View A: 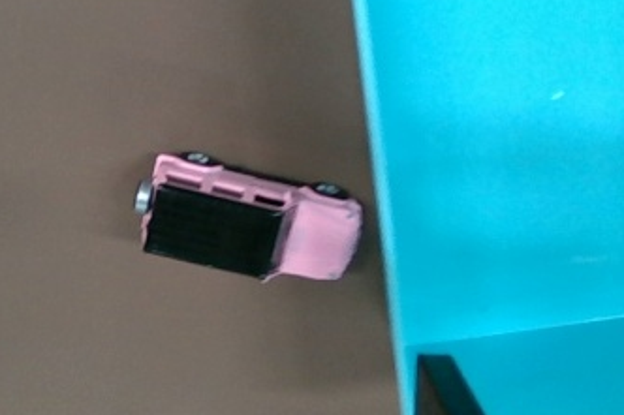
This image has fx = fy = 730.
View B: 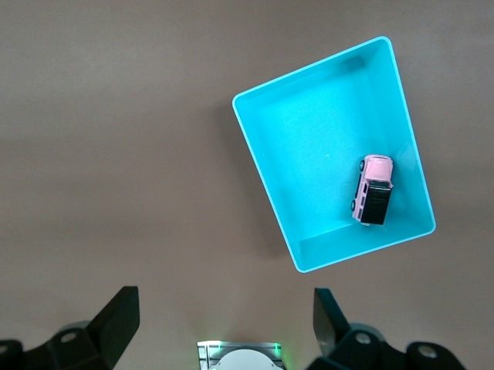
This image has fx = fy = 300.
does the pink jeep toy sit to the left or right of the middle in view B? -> Right
